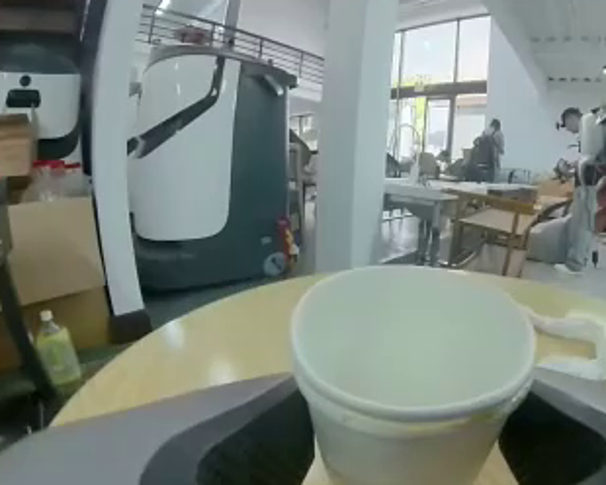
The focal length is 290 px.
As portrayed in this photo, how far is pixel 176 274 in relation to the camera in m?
1.261

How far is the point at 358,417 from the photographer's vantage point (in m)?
0.073

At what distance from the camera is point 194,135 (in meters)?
1.190

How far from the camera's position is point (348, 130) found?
1134 millimetres

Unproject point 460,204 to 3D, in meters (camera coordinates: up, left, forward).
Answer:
(0.146, -0.595, 1.016)

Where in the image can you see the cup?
(413, 349)

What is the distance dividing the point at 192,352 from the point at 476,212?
43.75 inches

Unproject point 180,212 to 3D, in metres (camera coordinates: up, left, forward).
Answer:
(0.116, 0.495, 1.229)

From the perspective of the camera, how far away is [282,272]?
4.998ft

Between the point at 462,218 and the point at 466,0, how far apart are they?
625.7 centimetres

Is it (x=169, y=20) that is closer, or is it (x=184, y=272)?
(x=184, y=272)

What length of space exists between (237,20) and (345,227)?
668.2 cm

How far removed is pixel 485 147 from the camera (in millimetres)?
3353

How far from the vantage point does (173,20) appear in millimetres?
5302

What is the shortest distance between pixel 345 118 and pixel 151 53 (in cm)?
88.2

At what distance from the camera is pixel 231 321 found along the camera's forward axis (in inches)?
11.94

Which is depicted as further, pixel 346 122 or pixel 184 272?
pixel 184 272

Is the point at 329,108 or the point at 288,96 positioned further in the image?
the point at 288,96
